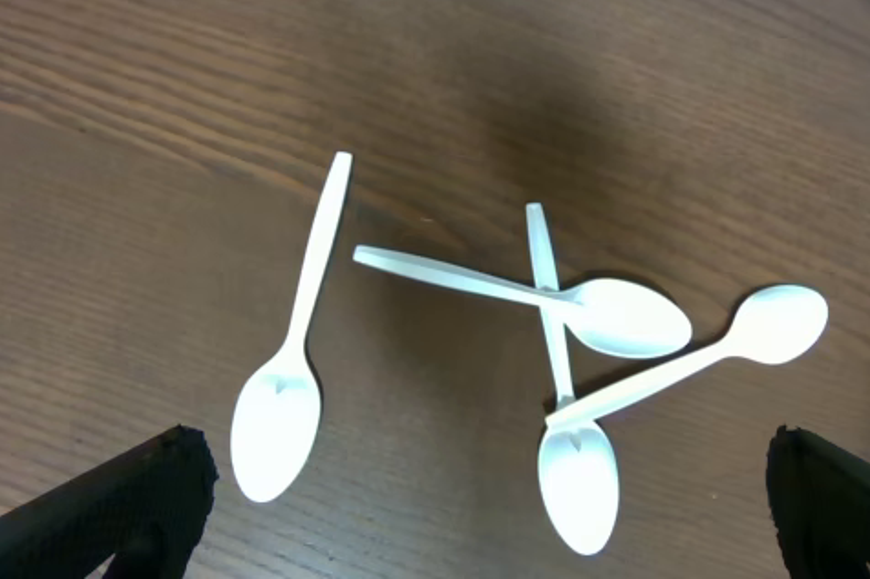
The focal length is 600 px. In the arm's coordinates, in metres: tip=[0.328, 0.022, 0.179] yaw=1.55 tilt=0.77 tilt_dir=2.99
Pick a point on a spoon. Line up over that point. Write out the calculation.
Spoon: pixel (278, 406)
Spot straight below the gripper: (425, 447)
Error right in the image ≈ -0.066 m
Error up in the image ≈ 0.017 m
Image right, in the arm's axes = (cos(yaw), sin(yaw)) = (cos(1.55), sin(1.55)) = (0.021, 1.000)
Image up, in the arm's axes = (-sin(yaw), cos(yaw)) = (-1.000, 0.021)
Move = error right × image right + error up × image up = -0.066 × (0.021, 1.000) + 0.017 × (-1.000, 0.021) = (-0.018, -0.066) m
New position = tip + move = (0.328, 0.022) + (-0.018, -0.066) = (0.310, -0.044) m
Distance to move = √((-0.018)² + (-0.066)²) = 0.068 m
Lined up to begin with (within 0.02 m)? 0.068 ≥ 0.02, so no
